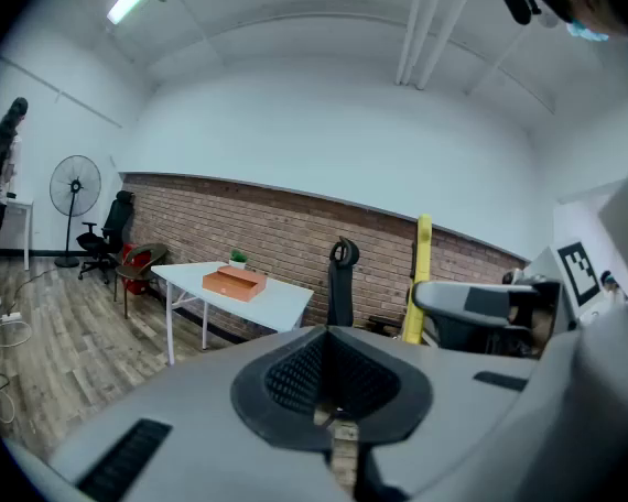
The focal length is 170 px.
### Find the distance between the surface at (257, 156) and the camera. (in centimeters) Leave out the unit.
125

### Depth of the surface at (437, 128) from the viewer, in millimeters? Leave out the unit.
1060

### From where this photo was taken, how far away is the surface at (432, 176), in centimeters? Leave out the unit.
109

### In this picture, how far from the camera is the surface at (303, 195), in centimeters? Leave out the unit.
134

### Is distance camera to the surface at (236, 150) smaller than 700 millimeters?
No

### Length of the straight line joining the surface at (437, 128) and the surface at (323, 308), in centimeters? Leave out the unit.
192

